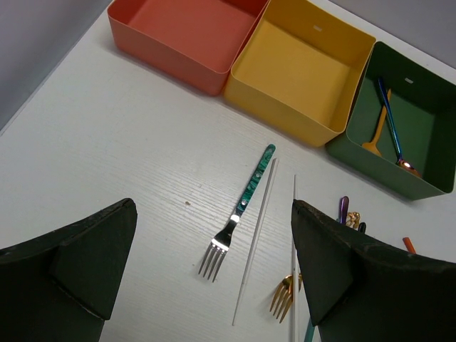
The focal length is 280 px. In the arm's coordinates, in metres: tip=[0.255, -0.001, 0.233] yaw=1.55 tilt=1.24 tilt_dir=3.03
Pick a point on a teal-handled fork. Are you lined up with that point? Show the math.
Teal-handled fork: pixel (219, 246)
Spot straight below the gripper: (176, 244)
Gap right in the picture ≈ 0.055 m
Gap up in the picture ≈ -0.001 m
Picture right, in the arm's axes = (cos(yaw), sin(yaw)) = (cos(1.55), sin(1.55)) = (0.021, 1.000)
Picture up, in the arm's axes = (-sin(yaw), cos(yaw)) = (-1.000, 0.021)
Move = gap right × picture right + gap up × picture up = 0.055 × (0.021, 1.000) + (-0.001) × (-1.000, 0.021) = (0.002, 0.055) m
Target = tip + move = (0.255, -0.001) + (0.002, 0.055) = (0.257, 0.054) m
Length of the move = √(0.002² + 0.055²) = 0.055 m
Lined up (within 0.02 m)? 0.055 ≥ 0.02, so no
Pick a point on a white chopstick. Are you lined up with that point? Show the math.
White chopstick: pixel (271, 177)
Spot straight below the gripper: (176, 244)
Gap right in the picture ≈ 0.132 m
Gap up in the picture ≈ 0.098 m
Picture right, in the arm's axes = (cos(yaw), sin(yaw)) = (cos(1.55), sin(1.55)) = (0.021, 1.000)
Picture up, in the arm's axes = (-sin(yaw), cos(yaw)) = (-1.000, 0.021)
Move = gap right × picture right + gap up × picture up = 0.132 × (0.021, 1.000) + 0.098 × (-1.000, 0.021) = (-0.095, 0.134) m
Target = tip + move = (0.255, -0.001) + (-0.095, 0.134) = (0.160, 0.133) m
Length of the move = √((-0.095)² + 0.134²) = 0.164 m
Lined up (within 0.02 m)? 0.164 ≥ 0.02, so no
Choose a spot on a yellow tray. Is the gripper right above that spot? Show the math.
Yellow tray: pixel (295, 76)
Spot straight below the gripper: (176, 244)
Gap right in the picture ≈ 0.182 m
Gap up in the picture ≈ 0.282 m
Picture right, in the arm's axes = (cos(yaw), sin(yaw)) = (cos(1.55), sin(1.55)) = (0.021, 1.000)
Picture up, in the arm's axes = (-sin(yaw), cos(yaw)) = (-1.000, 0.021)
Move = gap right × picture right + gap up × picture up = 0.182 × (0.021, 1.000) + 0.282 × (-1.000, 0.021) = (-0.278, 0.188) m
Target = tip + move = (0.255, -0.001) + (-0.278, 0.188) = (-0.023, 0.187) m
Length of the move = √((-0.278)² + 0.188²) = 0.336 m
Lined up (within 0.02 m)? 0.336 ≥ 0.02, so no
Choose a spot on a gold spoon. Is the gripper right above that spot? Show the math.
Gold spoon: pixel (374, 140)
Spot straight below the gripper: (176, 244)
Gap right in the picture ≈ 0.312 m
Gap up in the picture ≈ 0.174 m
Picture right, in the arm's axes = (cos(yaw), sin(yaw)) = (cos(1.55), sin(1.55)) = (0.021, 1.000)
Picture up, in the arm's axes = (-sin(yaw), cos(yaw)) = (-1.000, 0.021)
Move = gap right × picture right + gap up × picture up = 0.312 × (0.021, 1.000) + 0.174 × (-1.000, 0.021) = (-0.167, 0.316) m
Target = tip + move = (0.255, -0.001) + (-0.167, 0.316) = (0.088, 0.315) m
Length of the move = √((-0.167)² + 0.316²) = 0.357 m
Lined up (within 0.02 m)? 0.357 ≥ 0.02, so no
